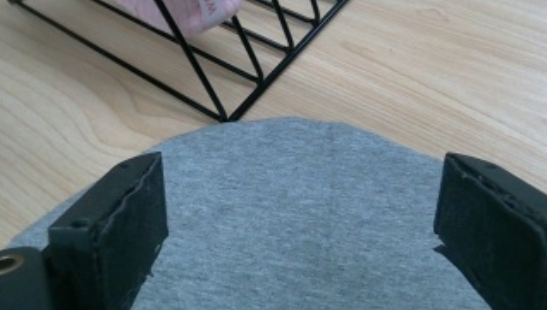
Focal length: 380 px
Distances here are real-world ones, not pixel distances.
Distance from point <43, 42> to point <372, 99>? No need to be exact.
About 204 mm

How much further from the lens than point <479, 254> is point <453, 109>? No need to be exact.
About 122 mm

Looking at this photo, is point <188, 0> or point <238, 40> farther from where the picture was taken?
Point <238, 40>

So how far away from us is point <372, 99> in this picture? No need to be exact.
About 207 mm

